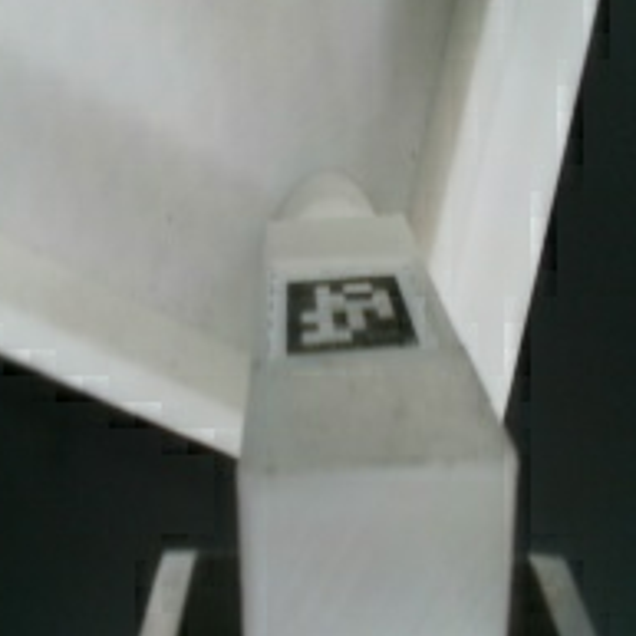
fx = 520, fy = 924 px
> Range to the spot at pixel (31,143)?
Depth: 0.137 m.
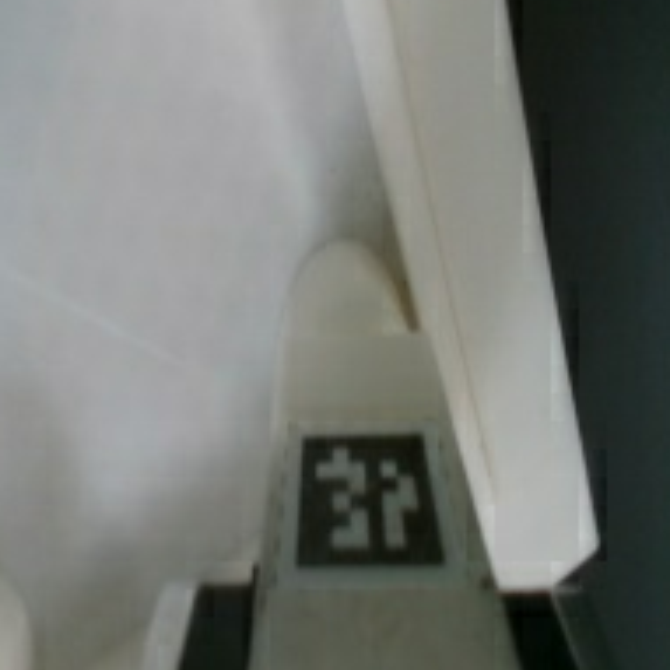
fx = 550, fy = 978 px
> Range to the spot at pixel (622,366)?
Depth: 0.163 m.
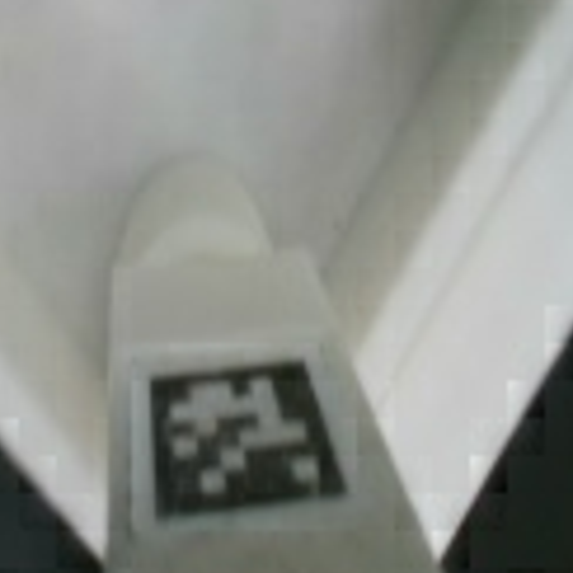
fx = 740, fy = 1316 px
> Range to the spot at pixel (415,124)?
Depth: 0.148 m.
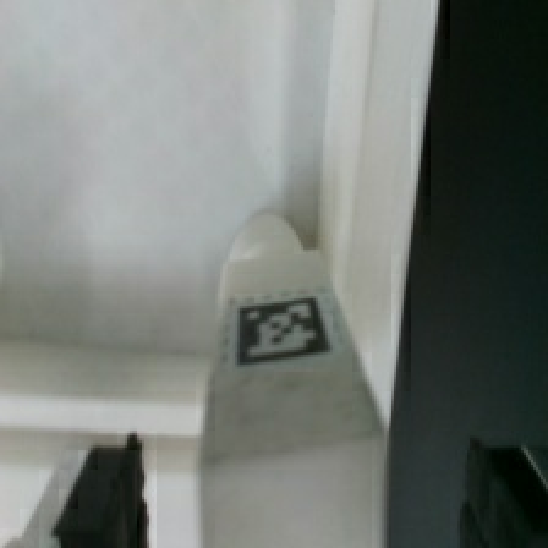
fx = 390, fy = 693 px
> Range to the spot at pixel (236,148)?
Depth: 0.144 m.
